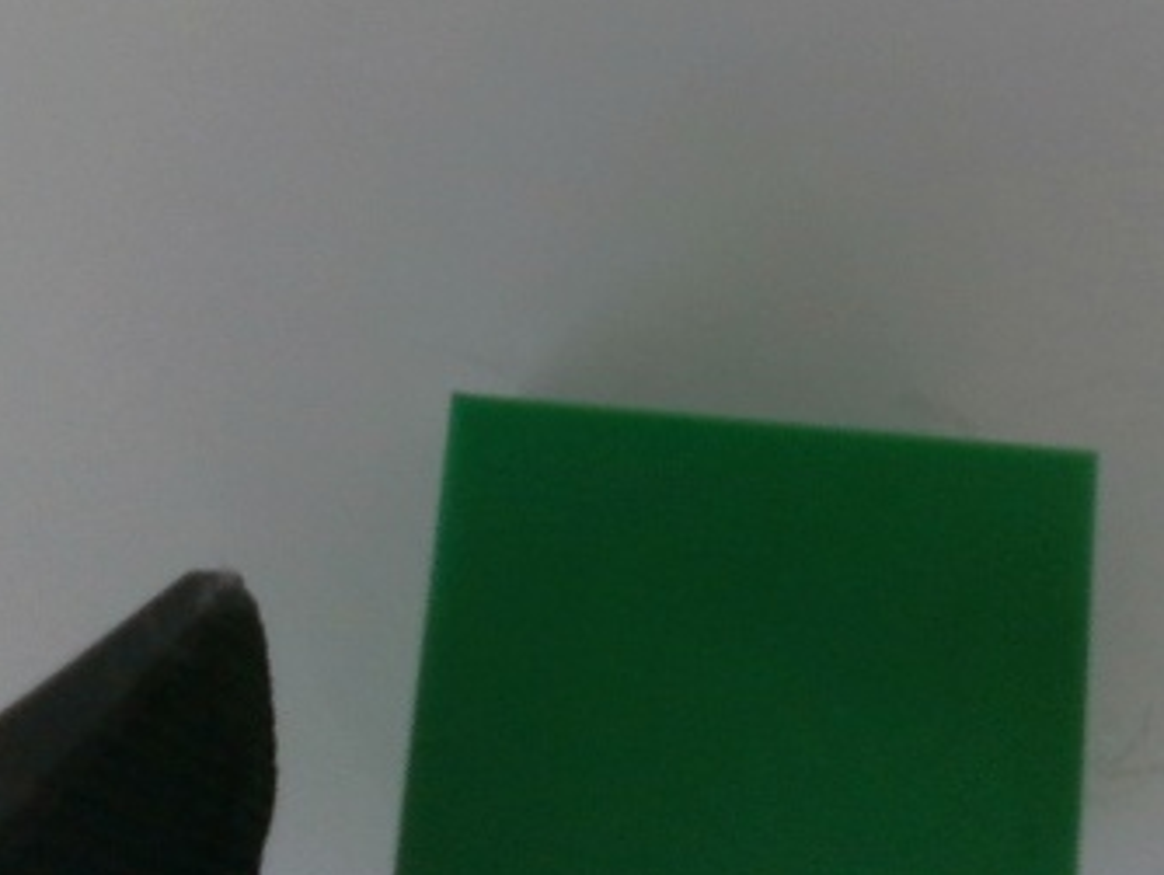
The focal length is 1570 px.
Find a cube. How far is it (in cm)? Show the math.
Position in the image: (754, 653)
Endpoints: (423, 645), (1084, 687)
Size in pixels = √((1084 − 423)² + (687 − 645)²) = 662 px
True size ≈ 5.1 cm
Distance from the camera = focal length × true size / size in pixels = 1570 × 5.1 / 662 = 12.1 cm
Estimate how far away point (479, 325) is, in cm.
16.4
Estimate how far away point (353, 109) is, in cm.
16.5
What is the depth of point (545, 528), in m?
0.12
